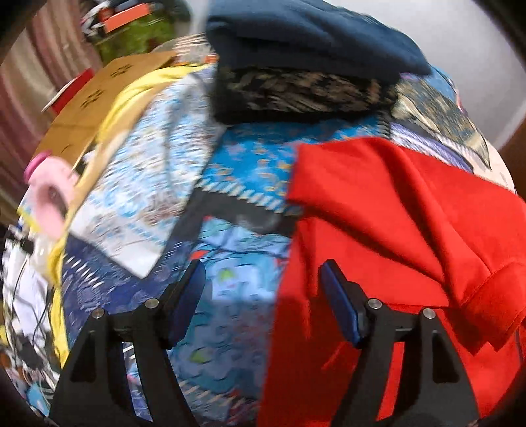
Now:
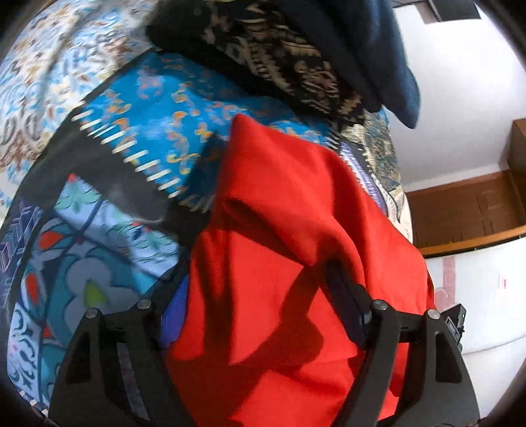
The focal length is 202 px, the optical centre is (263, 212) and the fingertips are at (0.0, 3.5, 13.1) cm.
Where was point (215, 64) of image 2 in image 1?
[275, 117]
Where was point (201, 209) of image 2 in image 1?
[299, 213]
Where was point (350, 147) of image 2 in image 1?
[401, 123]
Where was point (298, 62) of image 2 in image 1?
[312, 88]
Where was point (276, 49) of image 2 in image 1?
[297, 88]
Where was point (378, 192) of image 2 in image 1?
[449, 148]
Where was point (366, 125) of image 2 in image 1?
[410, 96]
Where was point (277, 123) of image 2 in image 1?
[333, 135]
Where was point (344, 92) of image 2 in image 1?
[360, 85]
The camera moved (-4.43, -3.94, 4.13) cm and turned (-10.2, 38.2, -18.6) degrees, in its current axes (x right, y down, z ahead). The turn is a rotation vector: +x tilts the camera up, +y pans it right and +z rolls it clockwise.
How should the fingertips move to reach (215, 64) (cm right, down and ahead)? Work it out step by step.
Same point in image 1: (275, 117)
Lens distortion: too large to triangulate
Depth: about 14.0 cm
Right of the camera: about -4.3 cm
Down from the camera: about -13.1 cm
Offset = (right, down, depth) - fingertips = (-4.3, -13.1, 14.0) - (0.0, 3.5, 13.1) = (-4.3, -16.6, 0.9) cm
Is that point where the fingertips would close? no
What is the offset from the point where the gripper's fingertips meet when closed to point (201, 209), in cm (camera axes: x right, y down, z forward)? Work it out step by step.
Same point in image 1: (299, 213)
Lens distortion: small
With the camera's turn undone = (299, 213) rotated by (10.2, -38.2, 18.6) degrees = (161, 162)
Disparity in y = 162 - 209 = -47 px
Pixels from centre = 162 - 212 = -50 px
Depth = (focal length * move down - pixels from centre * move ahead) / disparity = (202 * (-3.94) - (-50) * 4.13) / (-47) = (-795.88 - (-206.5)) / (-47) = -589.38 / (-47) = 12.5 cm
Right of the camera = (x - centre x) * depth / focal length = (201 - 263) * 12.5 / 202 = -3.8 cm
Down from the camera = (y - centre y) * depth / focal length = (209 - 212) * 12.5 / 202 = -0.2 cm
Offset = (right, down, depth) - fingertips = (-3.8, -0.2, 12.5) - (0.0, 3.5, 13.1) = (-3.8, -3.7, -0.6) cm
Is that point where the fingertips would close? no
